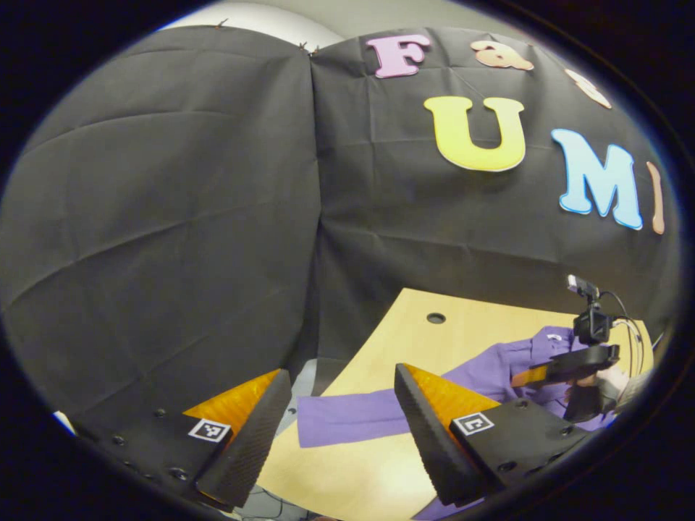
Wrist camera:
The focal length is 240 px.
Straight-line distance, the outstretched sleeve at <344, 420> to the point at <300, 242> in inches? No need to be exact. They're about 32 in apart.
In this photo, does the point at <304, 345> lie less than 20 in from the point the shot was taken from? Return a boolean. false
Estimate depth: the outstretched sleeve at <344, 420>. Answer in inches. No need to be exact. The depth is 13 in.
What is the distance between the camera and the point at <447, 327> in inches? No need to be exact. Somewhere near 24 in.
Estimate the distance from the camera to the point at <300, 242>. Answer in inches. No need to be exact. Close to 39 in.
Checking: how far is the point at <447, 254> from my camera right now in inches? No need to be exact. Around 30 in.
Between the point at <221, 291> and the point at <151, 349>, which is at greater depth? The point at <221, 291> lies farther out.
